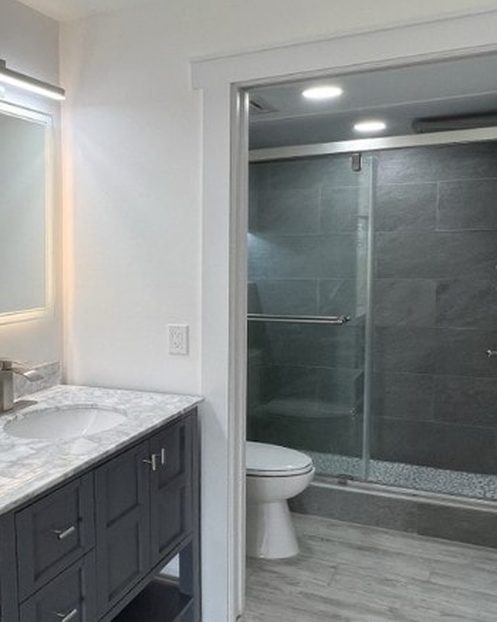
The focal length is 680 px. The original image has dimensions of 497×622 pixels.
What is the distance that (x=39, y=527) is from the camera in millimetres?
1469

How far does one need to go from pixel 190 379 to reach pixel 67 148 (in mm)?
979

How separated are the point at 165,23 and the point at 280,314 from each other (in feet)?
6.80

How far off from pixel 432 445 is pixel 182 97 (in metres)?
2.69

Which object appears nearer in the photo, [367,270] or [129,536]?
[129,536]

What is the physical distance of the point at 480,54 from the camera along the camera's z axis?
2054 millimetres

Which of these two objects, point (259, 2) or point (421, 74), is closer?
point (259, 2)

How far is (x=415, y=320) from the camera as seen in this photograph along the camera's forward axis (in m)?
4.13

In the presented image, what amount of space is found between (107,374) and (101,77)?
1070 mm

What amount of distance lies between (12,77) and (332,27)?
3.33 ft

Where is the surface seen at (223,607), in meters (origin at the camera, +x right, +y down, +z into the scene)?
(-0.09, 1.09, 2.37)

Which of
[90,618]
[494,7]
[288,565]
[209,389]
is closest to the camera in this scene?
[90,618]

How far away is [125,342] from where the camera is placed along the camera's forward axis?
2532 mm

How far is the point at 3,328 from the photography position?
7.60 feet

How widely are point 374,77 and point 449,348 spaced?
5.93 feet

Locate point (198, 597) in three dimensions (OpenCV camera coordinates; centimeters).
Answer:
(-18, 104, 235)

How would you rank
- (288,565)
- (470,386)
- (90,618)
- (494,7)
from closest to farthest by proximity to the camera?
1. (90,618)
2. (494,7)
3. (288,565)
4. (470,386)

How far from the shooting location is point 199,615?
2355 millimetres

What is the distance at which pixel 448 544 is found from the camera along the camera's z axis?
313 cm

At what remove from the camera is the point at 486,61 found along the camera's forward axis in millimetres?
2703

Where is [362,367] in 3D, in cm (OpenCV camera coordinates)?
(69, 35, 413)

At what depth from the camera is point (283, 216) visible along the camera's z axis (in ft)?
13.7

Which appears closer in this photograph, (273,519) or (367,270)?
(273,519)
